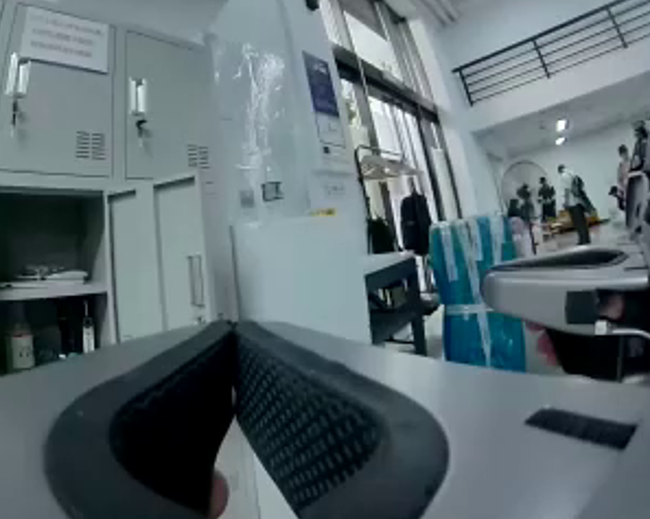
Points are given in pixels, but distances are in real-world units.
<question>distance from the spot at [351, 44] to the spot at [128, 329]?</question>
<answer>364 cm.</answer>
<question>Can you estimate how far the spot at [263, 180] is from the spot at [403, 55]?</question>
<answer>514 cm.</answer>
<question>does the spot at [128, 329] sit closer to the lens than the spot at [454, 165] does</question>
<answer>Yes.</answer>
